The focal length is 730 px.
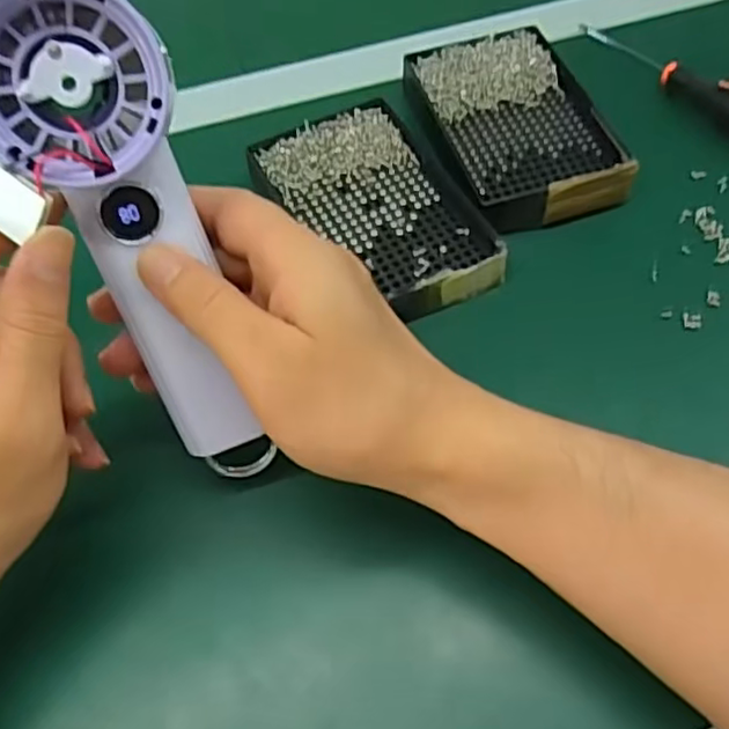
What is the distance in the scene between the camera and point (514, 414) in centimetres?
24.4

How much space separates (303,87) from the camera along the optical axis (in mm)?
485

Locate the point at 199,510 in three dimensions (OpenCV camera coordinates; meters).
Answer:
(-0.072, 0.064, 0.316)

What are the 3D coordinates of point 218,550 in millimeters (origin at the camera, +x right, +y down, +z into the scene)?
(-62, 79, 309)

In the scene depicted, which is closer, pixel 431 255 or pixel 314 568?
pixel 314 568

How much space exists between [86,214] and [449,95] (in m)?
0.254

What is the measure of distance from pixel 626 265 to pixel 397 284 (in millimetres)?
121

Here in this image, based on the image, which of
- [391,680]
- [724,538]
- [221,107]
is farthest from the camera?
[221,107]

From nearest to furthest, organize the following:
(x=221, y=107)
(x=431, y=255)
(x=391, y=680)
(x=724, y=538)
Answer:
1. (x=724, y=538)
2. (x=391, y=680)
3. (x=431, y=255)
4. (x=221, y=107)

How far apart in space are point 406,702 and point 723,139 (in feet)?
1.185

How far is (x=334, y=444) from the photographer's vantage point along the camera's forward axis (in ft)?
0.781

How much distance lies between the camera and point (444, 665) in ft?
0.930

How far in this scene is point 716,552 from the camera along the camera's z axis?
0.227 m

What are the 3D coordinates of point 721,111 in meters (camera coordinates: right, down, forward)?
(0.210, -0.149, 0.426)

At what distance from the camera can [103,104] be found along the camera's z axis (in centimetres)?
24.1

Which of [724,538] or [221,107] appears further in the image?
[221,107]

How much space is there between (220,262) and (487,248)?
15.2 centimetres

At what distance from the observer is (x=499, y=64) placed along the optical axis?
0.440m

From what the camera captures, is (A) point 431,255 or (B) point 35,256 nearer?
(B) point 35,256

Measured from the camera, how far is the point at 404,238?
38.2 cm

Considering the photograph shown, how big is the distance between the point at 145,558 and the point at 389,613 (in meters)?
0.107

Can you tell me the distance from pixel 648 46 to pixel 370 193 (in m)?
0.226

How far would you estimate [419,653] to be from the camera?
28.4 centimetres
